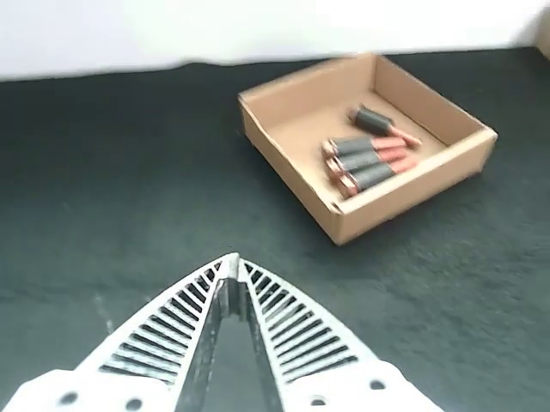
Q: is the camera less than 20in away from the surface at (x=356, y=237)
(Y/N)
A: Y
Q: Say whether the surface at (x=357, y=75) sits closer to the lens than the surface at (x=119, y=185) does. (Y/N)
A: N
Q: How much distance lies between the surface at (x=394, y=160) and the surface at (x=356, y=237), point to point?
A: 3.5in
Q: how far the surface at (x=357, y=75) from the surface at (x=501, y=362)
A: 10.6in
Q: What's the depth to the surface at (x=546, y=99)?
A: 16.2in
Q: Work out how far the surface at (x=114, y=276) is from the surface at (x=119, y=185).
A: 3.4in
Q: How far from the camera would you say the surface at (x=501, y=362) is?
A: 9.2in
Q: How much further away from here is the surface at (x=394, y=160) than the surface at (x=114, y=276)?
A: 3.1in
